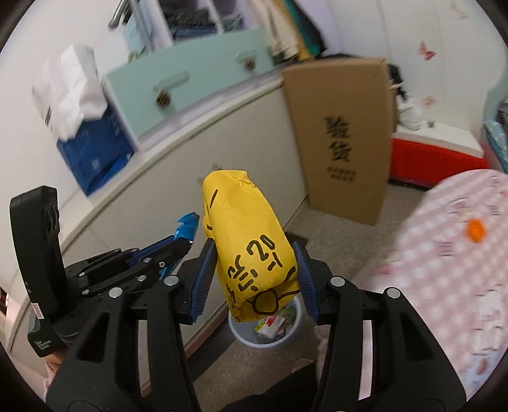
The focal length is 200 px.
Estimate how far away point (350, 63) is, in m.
0.515
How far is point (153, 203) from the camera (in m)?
0.484
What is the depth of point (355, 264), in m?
0.818
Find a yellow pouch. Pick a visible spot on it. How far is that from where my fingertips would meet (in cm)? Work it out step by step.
Where the fingertips would meet: pixel (256, 248), depth ≈ 12.9 cm
Yellow pouch: pixel (256, 263), depth ≈ 9.3 cm
Forward = object depth − fingertip depth = 9.3 − 12.9 = -3.6 cm
Right of the fingertips ≈ 0.0 cm
Down from the fingertips ≈ -0.2 cm
Distance = √(forward² + right² + down²) = √((-3.6)² + 0.0² + (-0.2)²) = 3.6 cm
